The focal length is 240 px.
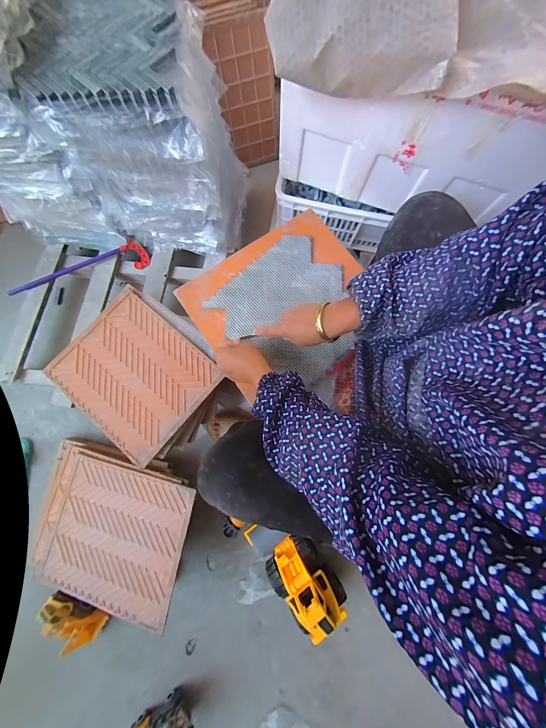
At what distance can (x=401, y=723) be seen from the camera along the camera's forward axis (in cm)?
44.2

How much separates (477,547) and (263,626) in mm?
662

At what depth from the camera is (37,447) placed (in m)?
0.662

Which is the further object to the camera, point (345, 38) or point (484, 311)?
point (345, 38)

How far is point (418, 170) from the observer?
47.5 centimetres

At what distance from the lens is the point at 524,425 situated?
6.04 inches

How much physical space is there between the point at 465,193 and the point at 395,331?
0.415 metres

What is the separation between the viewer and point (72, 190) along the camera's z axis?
1.714 ft

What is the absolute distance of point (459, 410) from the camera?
0.182 metres

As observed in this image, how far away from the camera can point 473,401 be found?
0.184 meters

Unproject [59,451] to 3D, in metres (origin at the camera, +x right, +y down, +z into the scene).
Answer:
(-0.560, 0.229, 0.630)

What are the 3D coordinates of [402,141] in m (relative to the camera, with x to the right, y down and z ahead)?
(0.238, -0.408, 0.440)

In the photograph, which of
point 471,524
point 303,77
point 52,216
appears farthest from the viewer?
point 52,216

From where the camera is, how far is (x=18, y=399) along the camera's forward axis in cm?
68.1

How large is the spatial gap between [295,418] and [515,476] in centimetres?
20.0

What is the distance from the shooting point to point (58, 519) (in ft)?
1.823

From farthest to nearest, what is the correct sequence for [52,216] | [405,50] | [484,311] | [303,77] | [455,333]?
[52,216]
[303,77]
[405,50]
[484,311]
[455,333]

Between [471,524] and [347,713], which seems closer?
[471,524]

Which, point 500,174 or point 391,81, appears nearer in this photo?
point 391,81

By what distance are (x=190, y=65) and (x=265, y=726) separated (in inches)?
48.46

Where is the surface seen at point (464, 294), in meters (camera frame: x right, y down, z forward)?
(0.226, -0.082, 0.282)

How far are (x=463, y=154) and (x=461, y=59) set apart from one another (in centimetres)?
12.2

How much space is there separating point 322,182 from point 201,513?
0.914m
